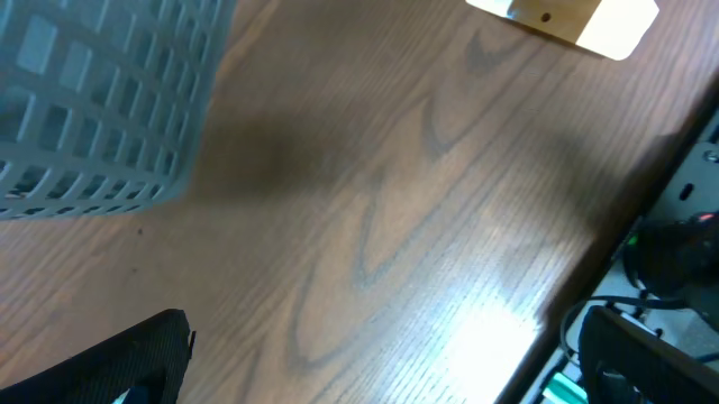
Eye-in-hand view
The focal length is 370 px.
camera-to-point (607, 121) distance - 32.8 centimetres.
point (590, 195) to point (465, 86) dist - 14.9 centimetres.
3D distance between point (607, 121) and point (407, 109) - 18.1 centimetres.
